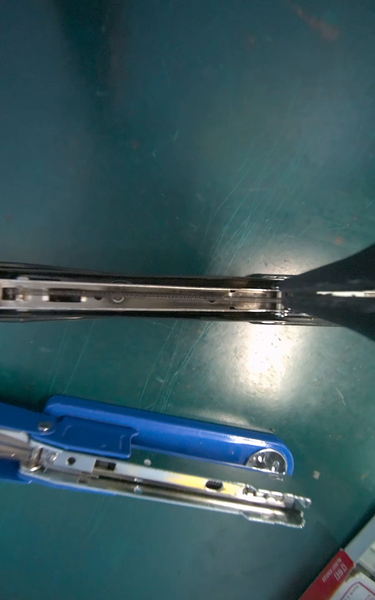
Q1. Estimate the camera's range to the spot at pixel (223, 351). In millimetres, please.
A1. It's 137 mm away.

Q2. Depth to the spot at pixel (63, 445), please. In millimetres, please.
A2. The depth is 99 mm.

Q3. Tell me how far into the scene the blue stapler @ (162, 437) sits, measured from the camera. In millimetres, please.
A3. It's about 124 mm away.

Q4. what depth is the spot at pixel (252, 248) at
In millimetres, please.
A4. About 137 mm.

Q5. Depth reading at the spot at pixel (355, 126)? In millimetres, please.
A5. Somewhere near 143 mm.

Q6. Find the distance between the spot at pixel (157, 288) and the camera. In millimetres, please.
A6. Roughly 91 mm.

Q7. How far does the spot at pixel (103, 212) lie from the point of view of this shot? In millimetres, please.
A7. Around 123 mm.

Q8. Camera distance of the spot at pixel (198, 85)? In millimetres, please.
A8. Its depth is about 127 mm.

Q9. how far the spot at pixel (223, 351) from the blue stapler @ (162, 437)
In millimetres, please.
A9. Looks like 61 mm.

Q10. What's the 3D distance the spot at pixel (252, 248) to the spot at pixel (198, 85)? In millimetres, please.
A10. Approximately 102 mm.

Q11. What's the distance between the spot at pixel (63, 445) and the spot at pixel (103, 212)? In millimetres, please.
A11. It comes to 122 mm.

